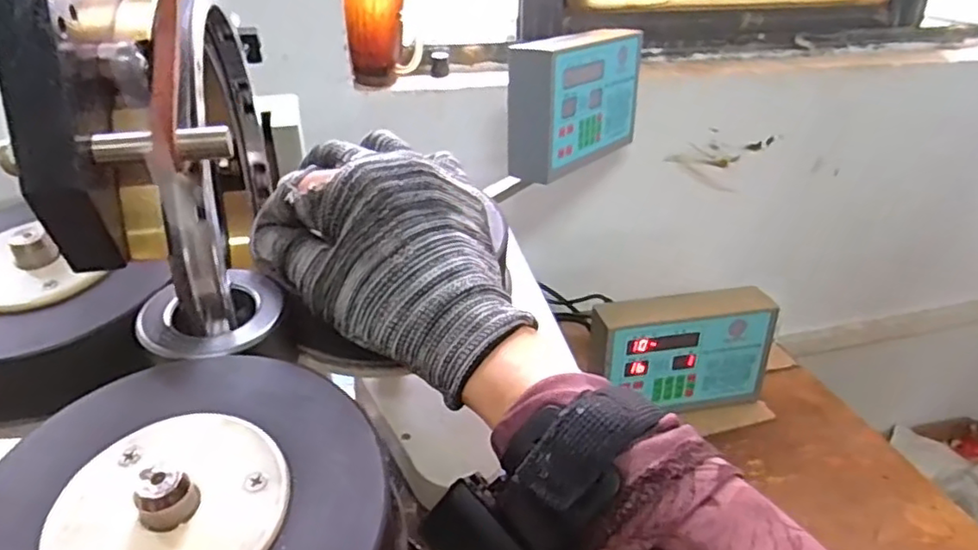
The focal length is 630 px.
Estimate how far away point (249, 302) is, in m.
0.270
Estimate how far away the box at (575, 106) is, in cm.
79.2
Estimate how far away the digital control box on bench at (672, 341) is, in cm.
81.8
